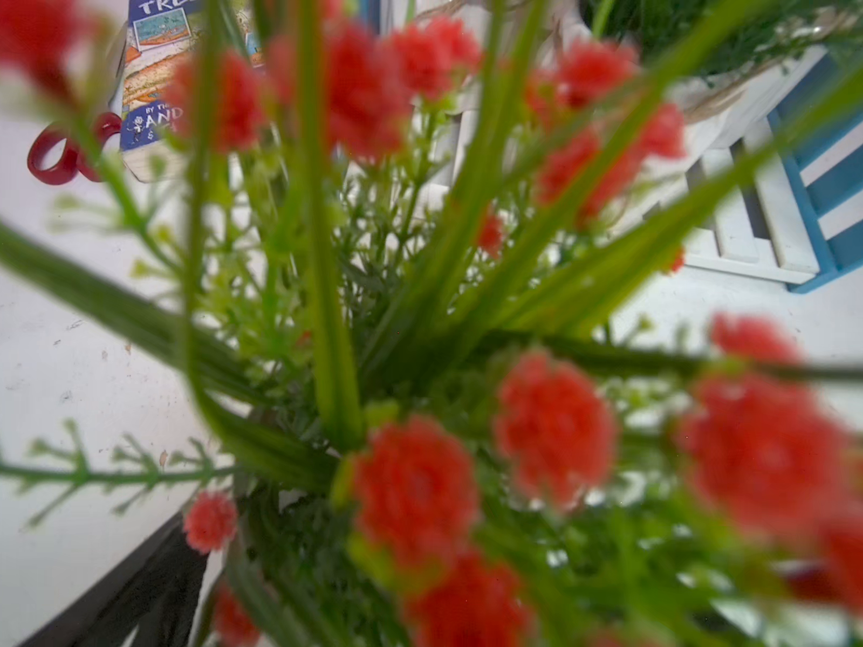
Relative to the camera, the book at (164, 23) sits at a depth of 0.27 metres.
Lining up the fingers on the book at (164, 23) means moving them 0.17 metres left and 0.15 metres up.
